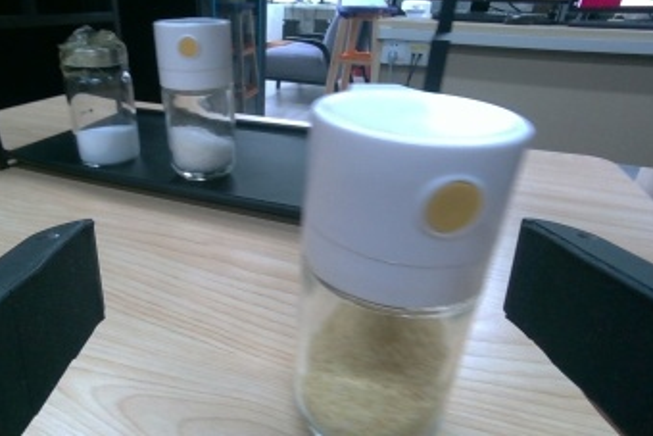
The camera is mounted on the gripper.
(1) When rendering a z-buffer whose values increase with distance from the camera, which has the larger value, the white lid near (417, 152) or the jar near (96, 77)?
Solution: The jar.
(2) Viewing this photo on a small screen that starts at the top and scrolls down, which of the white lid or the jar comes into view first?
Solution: The jar.
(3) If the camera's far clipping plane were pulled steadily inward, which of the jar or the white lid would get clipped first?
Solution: The jar.
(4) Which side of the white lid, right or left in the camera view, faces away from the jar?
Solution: Right.
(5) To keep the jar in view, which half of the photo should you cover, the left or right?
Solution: Right.
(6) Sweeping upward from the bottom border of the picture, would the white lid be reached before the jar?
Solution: Yes.
